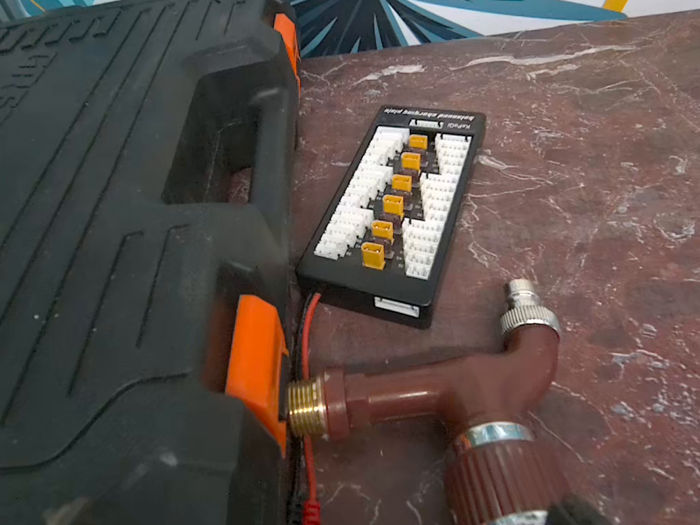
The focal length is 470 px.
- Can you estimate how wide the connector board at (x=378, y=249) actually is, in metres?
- I'd put it at 0.06 m.
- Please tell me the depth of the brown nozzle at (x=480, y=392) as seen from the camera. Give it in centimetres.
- The brown nozzle at (x=480, y=392) sits about 17 cm away.
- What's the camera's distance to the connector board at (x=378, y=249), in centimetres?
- Roughly 23 cm from the viewpoint.
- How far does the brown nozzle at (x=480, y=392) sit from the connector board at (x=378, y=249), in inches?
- It comes to 3 in.
